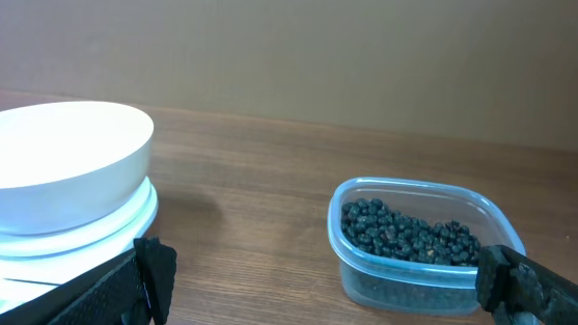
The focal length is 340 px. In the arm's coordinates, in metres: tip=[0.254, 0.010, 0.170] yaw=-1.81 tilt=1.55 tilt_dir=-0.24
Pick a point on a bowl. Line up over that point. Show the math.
Bowl: pixel (74, 144)
Where the gripper would land: below the image
Gap right in the image: about -0.268 m
Gap up in the image: about 0.257 m
Image right, in the arm's axes = (cos(yaw), sin(yaw)) = (cos(-1.81), sin(-1.81)) = (-0.237, -0.972)
Image up, in the arm's axes = (-sin(yaw), cos(yaw)) = (0.972, -0.237)
Move = gap right * image right + gap up * image up = -0.268 * (-0.237, -0.972) + 0.257 * (0.972, -0.237) = (0.313, 0.200) m
Goal = tip + move = (0.254, 0.010) + (0.313, 0.200) = (0.567, 0.210) m
Length of the move = sqrt(0.313^2 + 0.200^2) = 0.371 m
Lined up to begin with (within 0.02 m)? 0.371 >= 0.02, so no
